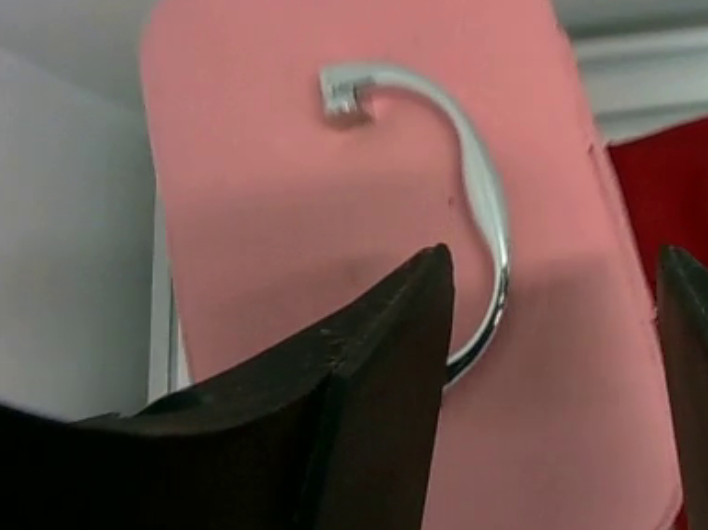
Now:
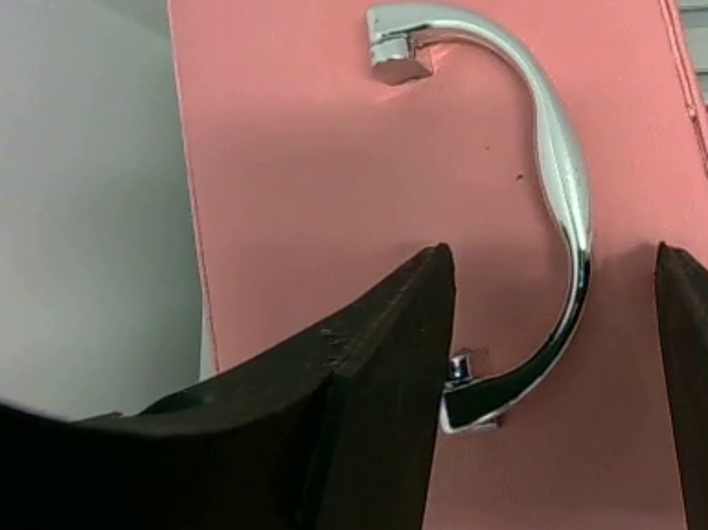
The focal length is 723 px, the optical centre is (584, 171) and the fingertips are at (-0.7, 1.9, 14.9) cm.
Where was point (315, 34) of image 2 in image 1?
[275, 93]
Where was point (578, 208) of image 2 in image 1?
[500, 229]
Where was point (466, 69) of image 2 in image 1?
[403, 115]
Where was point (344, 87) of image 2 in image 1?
[300, 134]
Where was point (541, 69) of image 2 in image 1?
[466, 113]
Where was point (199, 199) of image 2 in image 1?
[173, 242]
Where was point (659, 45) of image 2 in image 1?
[562, 91]
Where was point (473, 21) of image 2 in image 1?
[408, 76]
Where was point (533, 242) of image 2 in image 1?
[462, 258]
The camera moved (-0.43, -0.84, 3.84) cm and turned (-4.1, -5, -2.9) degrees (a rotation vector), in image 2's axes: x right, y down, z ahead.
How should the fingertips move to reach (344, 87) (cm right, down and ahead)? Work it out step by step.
Match in image 1: (300, 134)
Lens distortion: small
Without the rotation = (300, 134) rotated by (4.1, 5, 2.9) degrees = (372, 71)
Shift in x = 372 - 344 = 28 px
Pixels from centre = 372 - 584 = -212 px
Depth = (focal length × move right - pixels from centre × move ahead) / shift = (723 × (-0.43) - (-212) × 3.84) / 28 = (-310.89 - (-814.08)) / 28 = 503.19 / 28 = 18.0 cm
Right of the camera = (x - centre x) × depth / focal length = (344 - 584) × 18.0 / 723 = -6.0 cm
Down from the camera = (y - centre y) × depth / focal length = (87 - 171) × 18.0 / 723 = -2.1 cm
Offset = (right, down, depth) - fingertips = (-6.0, -2.1, 18.0) - (-0.7, 1.9, 14.9) = (-5.3, -4.0, 3.1) cm
Between the fingers? no
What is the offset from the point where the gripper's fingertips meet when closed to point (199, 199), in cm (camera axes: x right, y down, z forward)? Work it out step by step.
Match in image 1: (173, 242)
Lens distortion: small
Without the rotation = (173, 242) rotated by (4.1, 5, 2.9) degrees = (252, 170)
Shift in x = 252 - 199 = 53 px
Pixels from centre = 252 - 584 = -332 px
Depth = (focal length × move right - pixels from centre × move ahead) / shift = (723 × (-0.43) - (-332) × 3.84) / 53 = (-310.89 - (-1274.88)) / 53 = 963.99 / 53 = 18.2 cm
Right of the camera = (x - centre x) × depth / focal length = (199 - 584) × 18.2 / 723 = -9.7 cm
Down from the camera = (y - centre y) × depth / focal length = (199 - 171) × 18.2 / 723 = 0.7 cm
Offset = (right, down, depth) - fingertips = (-9.7, 0.7, 18.2) - (-0.7, 1.9, 14.9) = (-9.0, -1.2, 3.3) cm
Between the fingers? no
